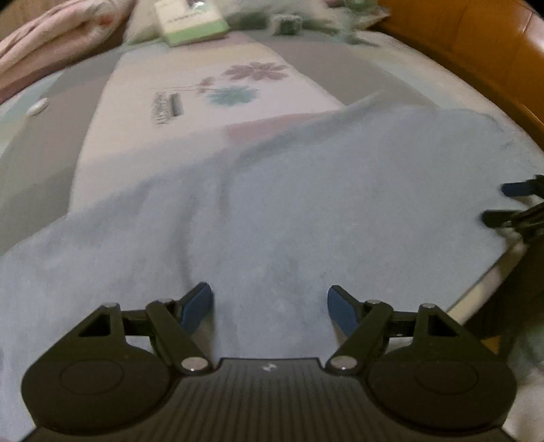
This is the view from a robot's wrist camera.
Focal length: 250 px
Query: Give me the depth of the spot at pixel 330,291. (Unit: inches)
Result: 5.3 in.
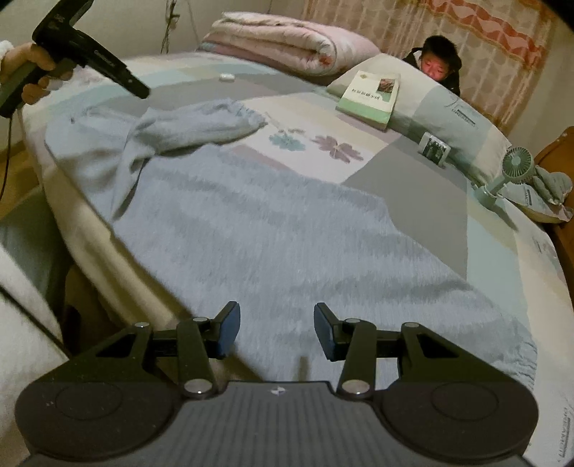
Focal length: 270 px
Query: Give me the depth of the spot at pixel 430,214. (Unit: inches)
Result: 16.1 in.
